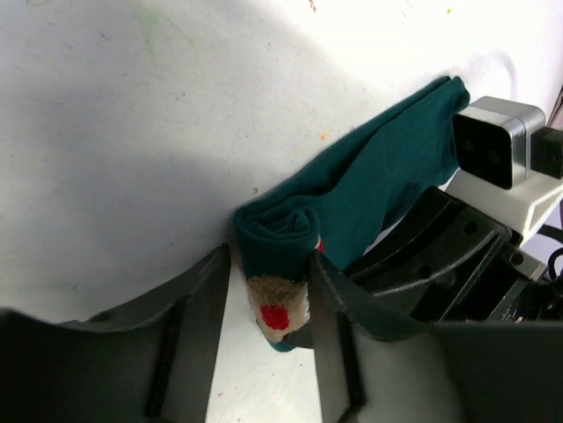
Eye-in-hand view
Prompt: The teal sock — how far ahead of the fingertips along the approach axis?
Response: 5.3 centimetres

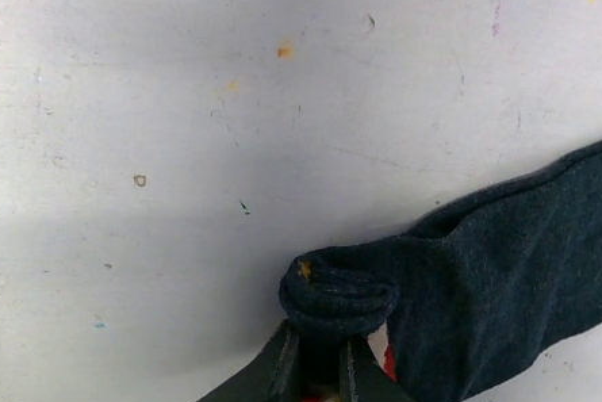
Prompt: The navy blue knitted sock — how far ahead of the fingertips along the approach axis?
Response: 3.9 centimetres

